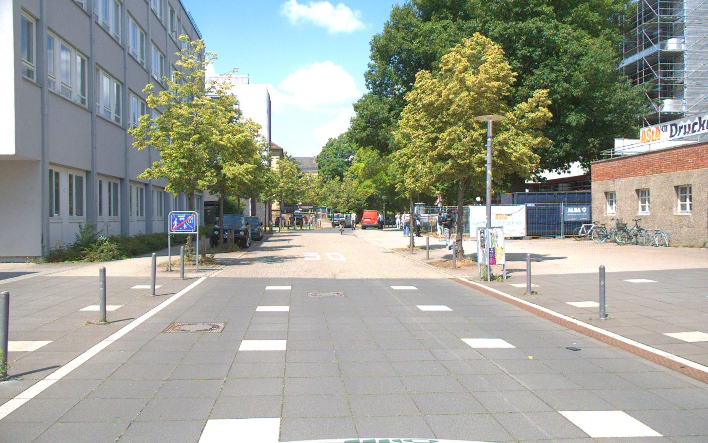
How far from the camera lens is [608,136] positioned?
123ft

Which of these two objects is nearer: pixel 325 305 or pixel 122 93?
pixel 325 305

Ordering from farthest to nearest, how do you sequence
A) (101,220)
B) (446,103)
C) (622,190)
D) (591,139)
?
(591,139), (622,190), (101,220), (446,103)

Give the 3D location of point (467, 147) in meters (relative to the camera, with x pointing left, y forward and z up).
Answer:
(-3.16, 17.55, 1.97)

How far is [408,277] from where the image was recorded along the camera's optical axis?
51.1 feet

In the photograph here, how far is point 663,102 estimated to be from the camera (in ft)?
153

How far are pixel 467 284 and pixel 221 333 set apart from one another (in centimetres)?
767

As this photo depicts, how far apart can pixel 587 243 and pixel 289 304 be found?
872 inches

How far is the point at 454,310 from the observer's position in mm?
10164

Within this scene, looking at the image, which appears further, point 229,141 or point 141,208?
point 141,208

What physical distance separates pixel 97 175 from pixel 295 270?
11499 millimetres

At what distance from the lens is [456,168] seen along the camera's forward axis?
59.2ft

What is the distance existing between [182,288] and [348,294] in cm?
357

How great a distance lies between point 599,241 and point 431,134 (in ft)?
52.0

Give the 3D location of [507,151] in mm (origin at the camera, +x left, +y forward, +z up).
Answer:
(-4416, 17836, 1891)

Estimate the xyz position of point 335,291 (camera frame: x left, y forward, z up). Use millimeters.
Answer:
(504, 12506, -1478)

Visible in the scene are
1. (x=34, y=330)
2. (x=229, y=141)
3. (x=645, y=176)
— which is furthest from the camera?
(x=645, y=176)

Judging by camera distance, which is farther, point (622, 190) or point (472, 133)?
point (622, 190)

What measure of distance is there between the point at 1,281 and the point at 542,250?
1937cm

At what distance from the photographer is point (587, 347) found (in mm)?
7270

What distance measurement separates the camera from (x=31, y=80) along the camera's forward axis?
1870 centimetres

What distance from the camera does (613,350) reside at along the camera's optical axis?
7.13 metres

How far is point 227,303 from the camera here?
35.0 feet
